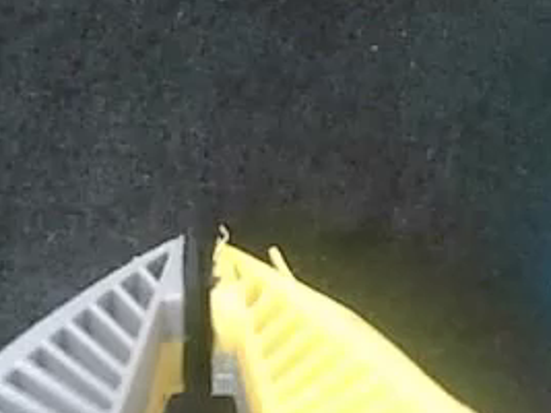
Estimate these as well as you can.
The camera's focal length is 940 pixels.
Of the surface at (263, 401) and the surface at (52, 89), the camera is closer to the surface at (263, 401).
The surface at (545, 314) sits 5.8 inches from the camera.
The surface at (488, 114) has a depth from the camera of 5.7 inches.
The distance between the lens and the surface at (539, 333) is 5.8 inches.
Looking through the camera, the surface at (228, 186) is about 5.7 inches away.
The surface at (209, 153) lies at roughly 5.7 inches from the camera.
